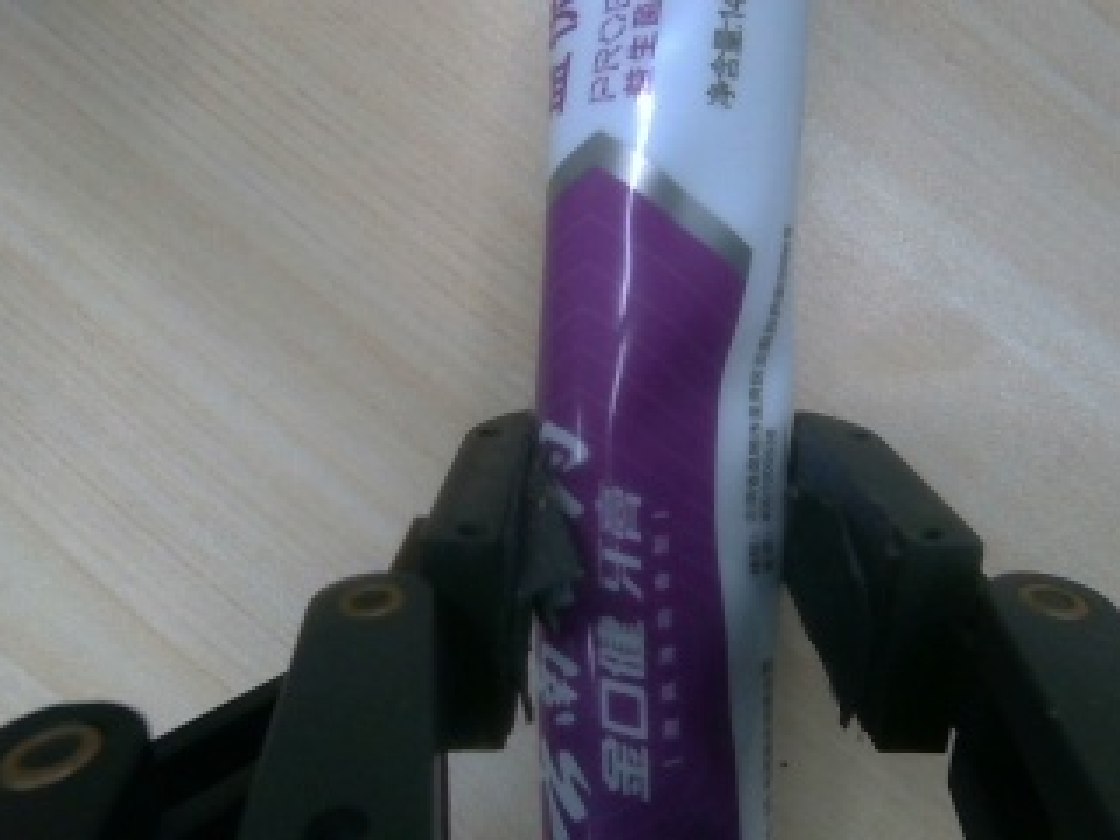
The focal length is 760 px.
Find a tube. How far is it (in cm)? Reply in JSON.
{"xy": [673, 78], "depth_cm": 7.8}
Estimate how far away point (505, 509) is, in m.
0.076
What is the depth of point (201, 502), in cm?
13.3
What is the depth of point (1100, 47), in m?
0.112
